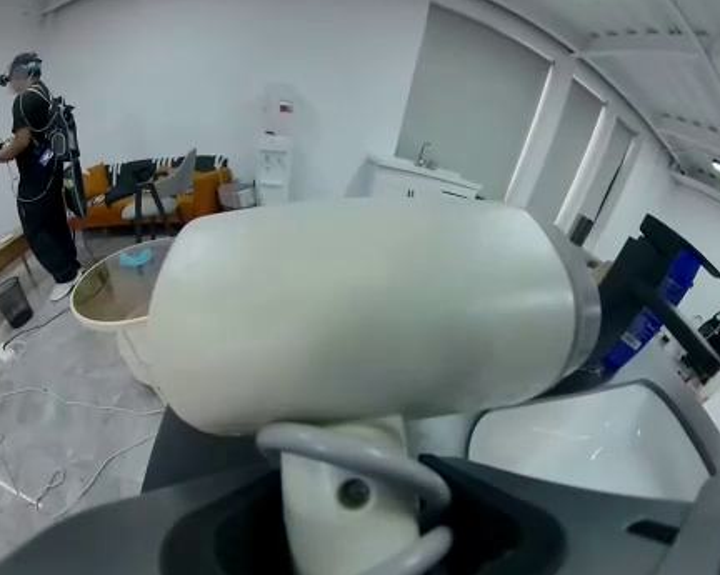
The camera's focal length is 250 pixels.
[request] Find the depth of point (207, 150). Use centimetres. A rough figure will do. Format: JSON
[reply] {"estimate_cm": 209}
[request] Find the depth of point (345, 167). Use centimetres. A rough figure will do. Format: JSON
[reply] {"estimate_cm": 240}
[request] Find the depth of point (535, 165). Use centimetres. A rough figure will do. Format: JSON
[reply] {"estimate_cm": 250}
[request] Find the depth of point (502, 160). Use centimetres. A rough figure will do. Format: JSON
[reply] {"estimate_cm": 254}
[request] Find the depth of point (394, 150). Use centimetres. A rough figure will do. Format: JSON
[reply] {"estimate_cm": 237}
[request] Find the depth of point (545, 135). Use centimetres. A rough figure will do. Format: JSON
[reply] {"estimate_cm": 233}
